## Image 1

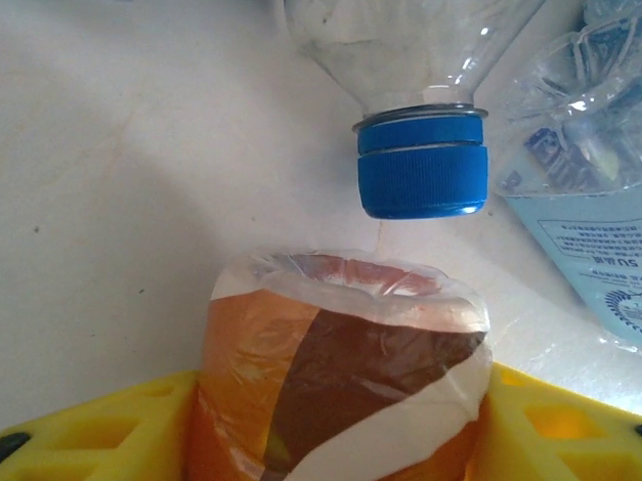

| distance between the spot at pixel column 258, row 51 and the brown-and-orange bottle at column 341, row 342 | 8.1cm |
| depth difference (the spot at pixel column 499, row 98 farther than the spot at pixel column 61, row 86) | 4.5cm |
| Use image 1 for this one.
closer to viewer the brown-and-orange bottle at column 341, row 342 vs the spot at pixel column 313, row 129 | the brown-and-orange bottle at column 341, row 342 |
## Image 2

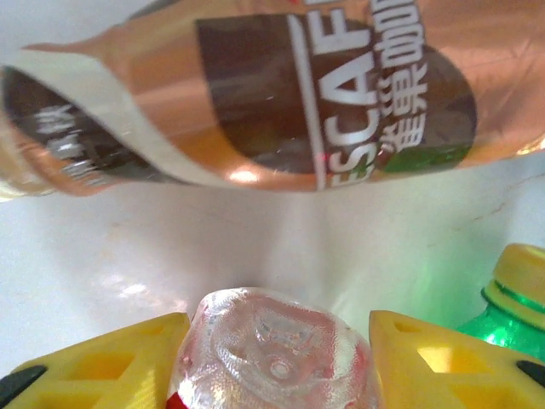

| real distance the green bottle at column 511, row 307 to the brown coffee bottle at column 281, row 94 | 10.0cm |
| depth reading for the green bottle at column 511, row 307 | 10.4cm |
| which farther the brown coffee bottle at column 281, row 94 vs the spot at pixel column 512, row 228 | the spot at pixel column 512, row 228 |
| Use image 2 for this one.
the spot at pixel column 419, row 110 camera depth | 5.9cm |
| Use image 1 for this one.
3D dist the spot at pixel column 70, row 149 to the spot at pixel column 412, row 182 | 7.9cm |
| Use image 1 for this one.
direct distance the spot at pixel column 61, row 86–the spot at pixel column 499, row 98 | 13.0cm |
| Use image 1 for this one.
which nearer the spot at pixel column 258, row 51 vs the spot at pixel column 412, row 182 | the spot at pixel column 412, row 182 |
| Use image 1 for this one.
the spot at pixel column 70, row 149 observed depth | 9.4cm |
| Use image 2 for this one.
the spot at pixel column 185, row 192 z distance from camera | 11.3cm |
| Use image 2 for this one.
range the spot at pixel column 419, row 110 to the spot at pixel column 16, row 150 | 8.3cm |
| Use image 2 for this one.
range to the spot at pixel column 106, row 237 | 11.3cm |
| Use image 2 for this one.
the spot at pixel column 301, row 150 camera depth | 6.5cm |
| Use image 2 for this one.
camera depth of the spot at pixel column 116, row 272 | 11.7cm |
